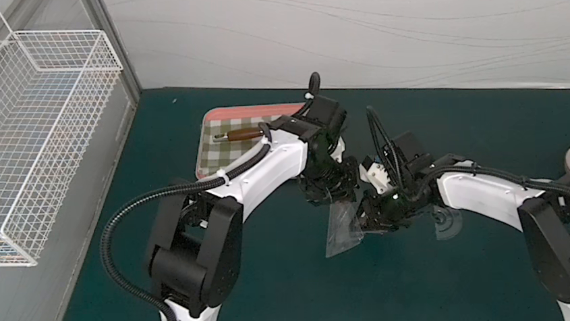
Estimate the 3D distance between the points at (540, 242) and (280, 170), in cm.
33.2
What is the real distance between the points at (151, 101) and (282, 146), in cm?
69.0
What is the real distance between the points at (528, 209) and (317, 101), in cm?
38.4
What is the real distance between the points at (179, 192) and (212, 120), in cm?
64.2
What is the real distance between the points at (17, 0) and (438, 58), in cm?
87.0
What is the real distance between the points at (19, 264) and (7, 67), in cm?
33.2
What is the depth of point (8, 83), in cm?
75.8
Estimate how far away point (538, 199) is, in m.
0.595
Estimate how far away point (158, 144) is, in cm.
112.8
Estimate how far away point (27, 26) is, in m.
0.801
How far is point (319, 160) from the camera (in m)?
0.751
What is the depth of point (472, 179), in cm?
69.5
